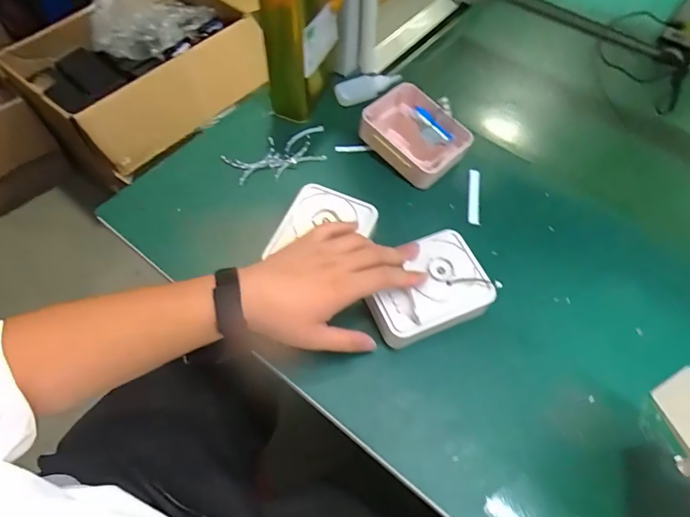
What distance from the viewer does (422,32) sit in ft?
2.92

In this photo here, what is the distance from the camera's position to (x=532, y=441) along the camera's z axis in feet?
1.39

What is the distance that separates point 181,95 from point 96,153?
0.28 metres

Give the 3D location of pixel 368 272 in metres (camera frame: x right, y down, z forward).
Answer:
(0.024, 0.014, 0.425)

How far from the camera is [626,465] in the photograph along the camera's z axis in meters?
0.42

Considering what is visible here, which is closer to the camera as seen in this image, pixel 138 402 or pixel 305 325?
pixel 305 325

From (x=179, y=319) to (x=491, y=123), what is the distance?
838mm

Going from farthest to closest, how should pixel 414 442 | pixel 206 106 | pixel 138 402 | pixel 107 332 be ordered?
pixel 206 106 > pixel 138 402 > pixel 414 442 > pixel 107 332

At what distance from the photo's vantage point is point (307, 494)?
551 mm

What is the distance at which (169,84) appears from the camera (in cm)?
113.6

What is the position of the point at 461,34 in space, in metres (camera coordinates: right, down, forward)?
(0.220, -0.421, 0.809)

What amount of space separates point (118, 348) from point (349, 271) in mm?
221

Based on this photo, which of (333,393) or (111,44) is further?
(111,44)

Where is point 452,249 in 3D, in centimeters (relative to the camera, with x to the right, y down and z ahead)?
(12.1, -1.0, 48.3)

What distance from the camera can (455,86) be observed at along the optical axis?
88.3cm

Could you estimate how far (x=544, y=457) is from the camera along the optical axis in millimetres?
420

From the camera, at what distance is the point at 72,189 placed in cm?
131.6

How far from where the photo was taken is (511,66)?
88.1cm

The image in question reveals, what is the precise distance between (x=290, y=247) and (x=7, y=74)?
1.23 metres

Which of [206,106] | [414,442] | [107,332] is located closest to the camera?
[107,332]

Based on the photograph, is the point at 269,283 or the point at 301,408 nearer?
the point at 269,283

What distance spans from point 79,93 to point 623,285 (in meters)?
1.46

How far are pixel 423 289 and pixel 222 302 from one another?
205 mm
